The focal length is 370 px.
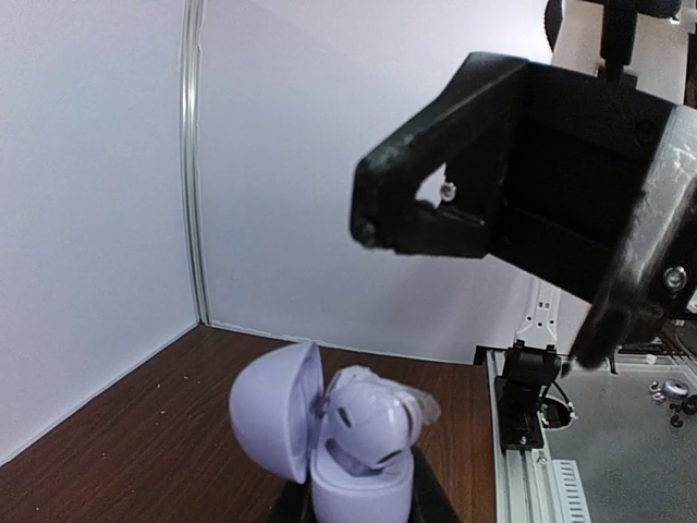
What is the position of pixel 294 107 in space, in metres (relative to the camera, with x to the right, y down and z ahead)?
(-0.137, -0.357, 0.728)

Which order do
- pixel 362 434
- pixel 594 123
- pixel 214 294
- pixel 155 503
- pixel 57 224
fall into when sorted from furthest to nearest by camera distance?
pixel 214 294, pixel 57 224, pixel 155 503, pixel 594 123, pixel 362 434

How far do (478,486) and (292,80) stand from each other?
0.822 meters

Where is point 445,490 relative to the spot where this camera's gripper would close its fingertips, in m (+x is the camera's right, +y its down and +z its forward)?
(0.115, 0.233, 0.323)

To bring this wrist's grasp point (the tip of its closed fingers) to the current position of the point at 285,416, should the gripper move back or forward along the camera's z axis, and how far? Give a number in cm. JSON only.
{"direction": "back", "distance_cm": 3.4}

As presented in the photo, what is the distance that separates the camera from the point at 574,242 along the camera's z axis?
100 millimetres

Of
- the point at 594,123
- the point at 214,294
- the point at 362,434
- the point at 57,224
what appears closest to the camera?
the point at 362,434

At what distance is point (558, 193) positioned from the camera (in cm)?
10.1

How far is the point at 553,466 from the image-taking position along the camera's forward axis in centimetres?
43.1

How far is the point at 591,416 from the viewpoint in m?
0.524

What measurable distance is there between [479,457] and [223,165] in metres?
0.797

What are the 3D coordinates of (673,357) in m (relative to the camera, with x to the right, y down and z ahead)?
(0.792, 0.213, 0.667)

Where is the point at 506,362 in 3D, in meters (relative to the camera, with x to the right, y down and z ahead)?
(0.226, 0.135, 0.514)

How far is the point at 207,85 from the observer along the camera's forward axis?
0.762 m

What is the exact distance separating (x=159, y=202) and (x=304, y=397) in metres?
0.835

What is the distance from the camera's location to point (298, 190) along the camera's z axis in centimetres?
77.6

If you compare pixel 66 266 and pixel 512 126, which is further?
pixel 66 266

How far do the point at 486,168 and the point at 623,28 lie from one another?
6.4 centimetres

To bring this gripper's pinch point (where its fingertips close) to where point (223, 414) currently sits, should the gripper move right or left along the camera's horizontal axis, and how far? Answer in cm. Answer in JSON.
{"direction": "left", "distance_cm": 22.6}

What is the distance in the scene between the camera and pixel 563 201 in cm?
10.0

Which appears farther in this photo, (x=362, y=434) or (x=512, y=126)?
(x=512, y=126)

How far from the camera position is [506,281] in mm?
716

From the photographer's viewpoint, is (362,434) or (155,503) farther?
(155,503)

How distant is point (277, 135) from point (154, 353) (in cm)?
56.0

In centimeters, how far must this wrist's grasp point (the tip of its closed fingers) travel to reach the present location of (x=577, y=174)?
10.5

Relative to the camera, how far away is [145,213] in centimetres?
71.0

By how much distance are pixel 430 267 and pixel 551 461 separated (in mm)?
444
